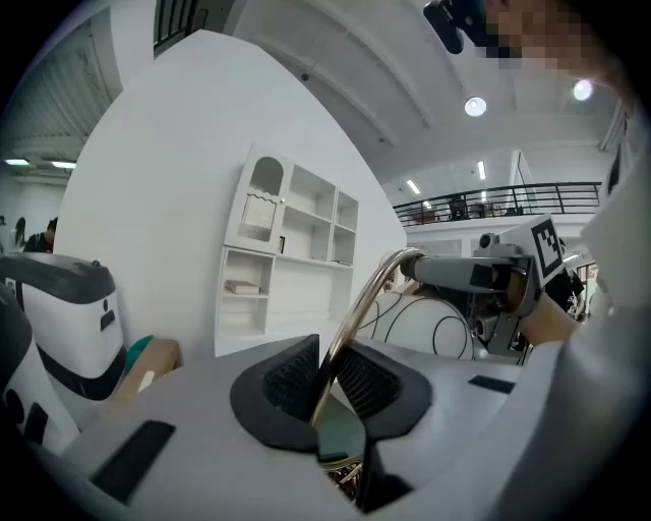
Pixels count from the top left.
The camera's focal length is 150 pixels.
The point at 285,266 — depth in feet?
The depth is 3.9 ft.
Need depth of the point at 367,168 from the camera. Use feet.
The point at 367,168 sits about 6.4 ft away.
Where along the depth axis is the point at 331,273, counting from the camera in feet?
The camera is 4.9 ft from the point at 331,273.
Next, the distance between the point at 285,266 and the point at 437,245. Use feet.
Roughly 15.1 ft in a straight line.
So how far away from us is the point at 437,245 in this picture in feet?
Its depth is about 13.1 ft.
